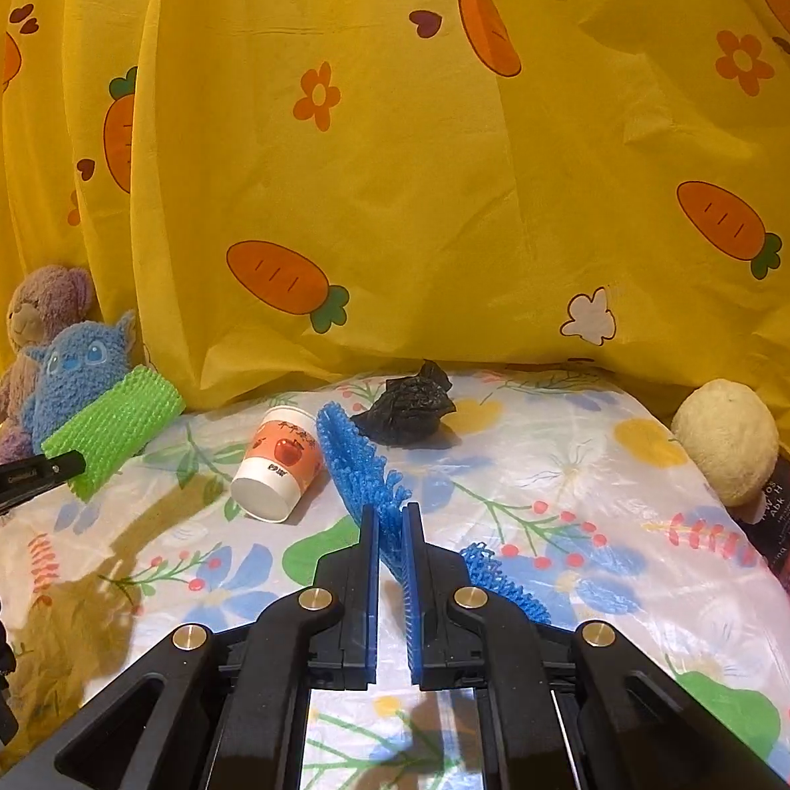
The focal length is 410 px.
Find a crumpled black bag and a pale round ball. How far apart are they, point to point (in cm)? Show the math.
Crumpled black bag: pixel (408, 404), depth ≈ 38.0 cm
Pale round ball: pixel (725, 437), depth ≈ 31.6 cm
Offset across the image ≈ 32.7 cm
Depth offset = 38.0 - 31.6 = 6.4 cm
Distance = √(offset across the image² + depth offset²) = √(32.7² + 6.4²) = 33.3 cm
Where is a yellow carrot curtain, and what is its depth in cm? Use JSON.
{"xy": [458, 184], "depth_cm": 32.0}
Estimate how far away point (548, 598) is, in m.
0.227
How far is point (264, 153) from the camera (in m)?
0.398
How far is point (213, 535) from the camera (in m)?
0.317
